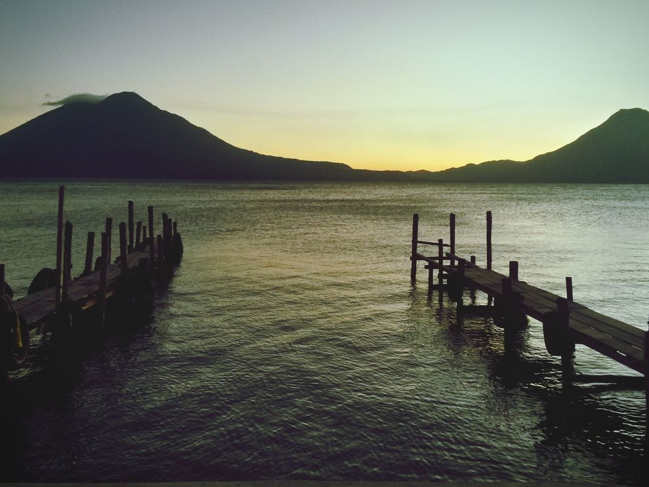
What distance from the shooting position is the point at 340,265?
28.8 m

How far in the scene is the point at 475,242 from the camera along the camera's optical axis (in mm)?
42393

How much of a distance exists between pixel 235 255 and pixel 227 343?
19.5 m

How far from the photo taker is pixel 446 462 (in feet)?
25.8

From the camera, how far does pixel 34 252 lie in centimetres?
3476

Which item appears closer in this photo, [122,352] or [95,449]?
[95,449]

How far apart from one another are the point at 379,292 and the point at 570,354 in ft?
35.4

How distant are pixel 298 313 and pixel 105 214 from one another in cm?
6596

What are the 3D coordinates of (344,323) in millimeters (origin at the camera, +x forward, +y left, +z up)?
(16334, -711, -2730)

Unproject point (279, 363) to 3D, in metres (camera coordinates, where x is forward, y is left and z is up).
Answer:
(12.46, 1.16, -3.12)

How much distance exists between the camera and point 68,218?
66972 millimetres

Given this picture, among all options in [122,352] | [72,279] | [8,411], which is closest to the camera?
[8,411]

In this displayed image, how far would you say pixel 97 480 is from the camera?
754 centimetres

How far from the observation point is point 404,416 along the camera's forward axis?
9.44 meters

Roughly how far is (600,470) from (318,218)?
61.5m

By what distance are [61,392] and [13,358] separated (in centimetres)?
130

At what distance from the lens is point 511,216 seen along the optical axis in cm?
7623

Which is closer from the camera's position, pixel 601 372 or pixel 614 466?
pixel 614 466

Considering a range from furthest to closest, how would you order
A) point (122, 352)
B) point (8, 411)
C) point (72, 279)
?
1. point (72, 279)
2. point (122, 352)
3. point (8, 411)

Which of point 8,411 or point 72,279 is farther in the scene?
point 72,279

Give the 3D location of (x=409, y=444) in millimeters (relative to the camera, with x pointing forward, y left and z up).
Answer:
(8446, -1525, -3558)

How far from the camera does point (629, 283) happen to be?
2269 centimetres

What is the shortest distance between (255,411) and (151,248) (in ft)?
55.4
